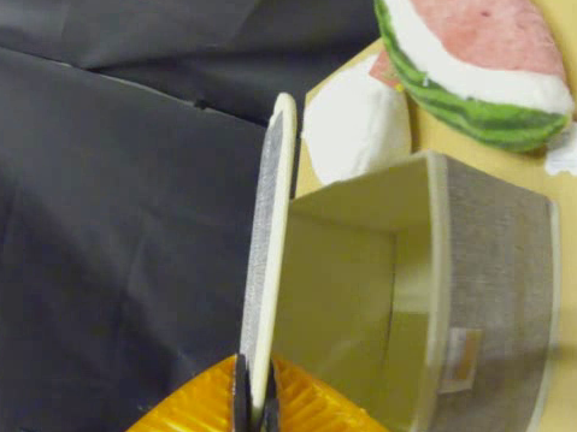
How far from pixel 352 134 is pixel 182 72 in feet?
1.999

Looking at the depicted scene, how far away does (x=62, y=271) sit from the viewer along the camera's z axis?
851 mm

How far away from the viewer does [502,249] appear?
0.689ft

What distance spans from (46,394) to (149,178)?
752 mm

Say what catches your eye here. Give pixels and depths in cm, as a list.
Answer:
- storage box (447, 297): 17.5 cm
- watermelon toy (471, 45): 24.9 cm

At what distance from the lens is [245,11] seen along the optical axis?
63.4 centimetres

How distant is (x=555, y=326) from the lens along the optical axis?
0.785ft

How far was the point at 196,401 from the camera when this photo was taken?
10.5 centimetres

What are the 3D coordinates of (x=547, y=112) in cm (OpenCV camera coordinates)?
(19.1, -8.0, 22.7)

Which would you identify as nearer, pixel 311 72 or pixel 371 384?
pixel 371 384

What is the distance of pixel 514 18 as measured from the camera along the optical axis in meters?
0.228

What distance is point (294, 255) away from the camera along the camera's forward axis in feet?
1.170

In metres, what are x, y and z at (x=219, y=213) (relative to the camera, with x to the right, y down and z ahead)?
(-0.175, -0.006, 0.986)

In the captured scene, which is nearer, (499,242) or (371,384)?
(499,242)

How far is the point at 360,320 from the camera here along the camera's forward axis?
1.264ft

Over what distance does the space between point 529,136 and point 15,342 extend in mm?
1122

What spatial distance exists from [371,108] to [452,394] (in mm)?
335

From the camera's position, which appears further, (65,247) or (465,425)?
(65,247)
